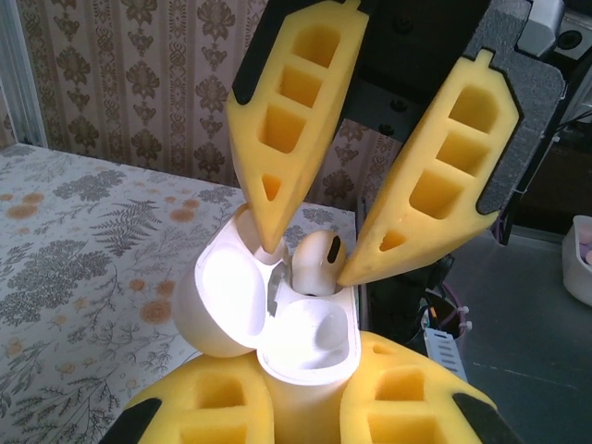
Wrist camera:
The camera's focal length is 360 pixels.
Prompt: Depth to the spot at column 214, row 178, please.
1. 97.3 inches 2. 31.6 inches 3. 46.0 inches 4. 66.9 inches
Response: 2

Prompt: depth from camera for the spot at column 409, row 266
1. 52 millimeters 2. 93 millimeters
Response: 2

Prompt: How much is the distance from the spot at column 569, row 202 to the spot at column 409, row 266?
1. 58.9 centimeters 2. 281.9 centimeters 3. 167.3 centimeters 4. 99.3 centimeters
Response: 4

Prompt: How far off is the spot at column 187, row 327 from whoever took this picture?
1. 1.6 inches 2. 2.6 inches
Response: 2

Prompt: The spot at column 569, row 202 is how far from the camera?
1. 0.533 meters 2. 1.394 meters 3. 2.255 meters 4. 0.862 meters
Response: 4

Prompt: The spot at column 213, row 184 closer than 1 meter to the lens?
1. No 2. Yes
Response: 2

